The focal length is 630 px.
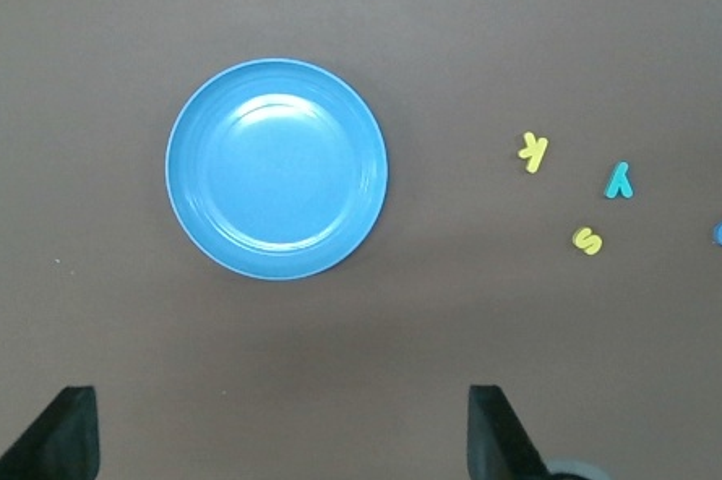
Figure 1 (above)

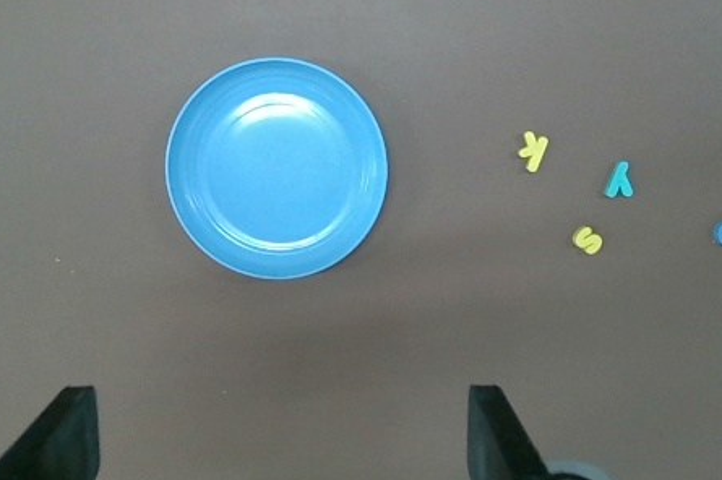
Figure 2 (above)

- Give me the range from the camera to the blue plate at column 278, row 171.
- Somewhere near 57.4 cm.
